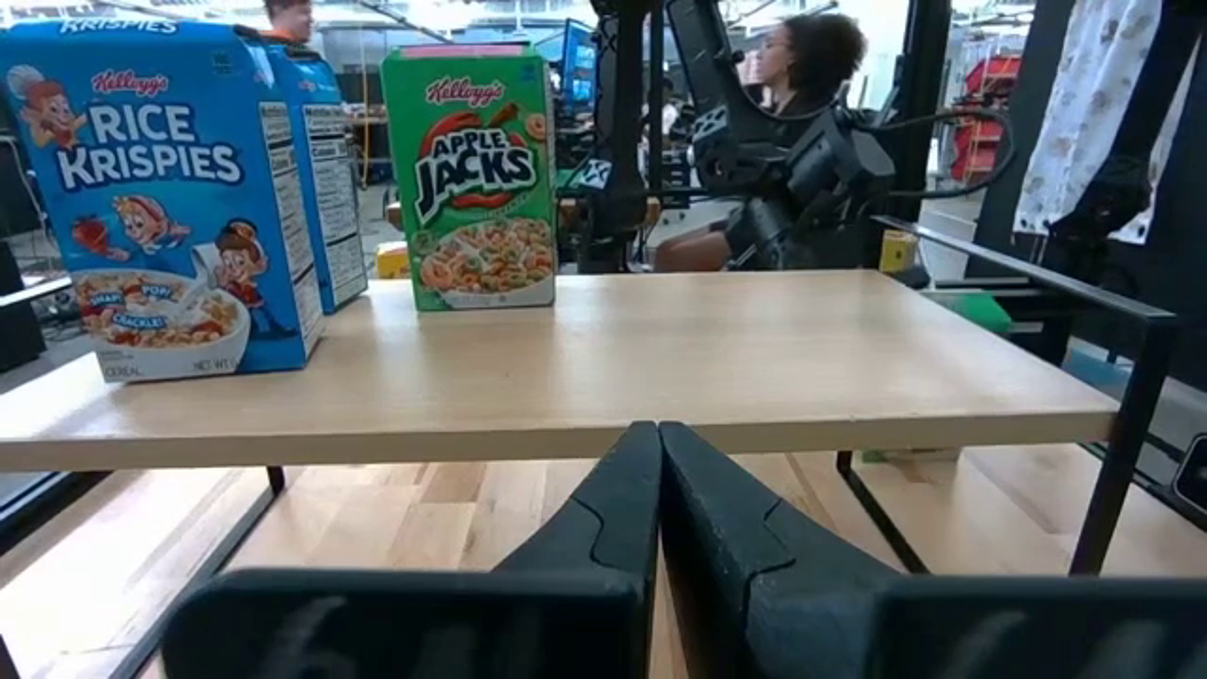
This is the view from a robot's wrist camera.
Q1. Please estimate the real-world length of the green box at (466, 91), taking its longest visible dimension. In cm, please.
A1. close to 12.1 cm

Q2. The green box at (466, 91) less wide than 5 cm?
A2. No.

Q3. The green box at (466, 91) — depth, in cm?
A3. Somewhere near 27.3 cm.

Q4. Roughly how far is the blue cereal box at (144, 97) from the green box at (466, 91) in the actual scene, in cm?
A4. roughly 12.0 cm

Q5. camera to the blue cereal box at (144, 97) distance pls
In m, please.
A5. 0.201 m.

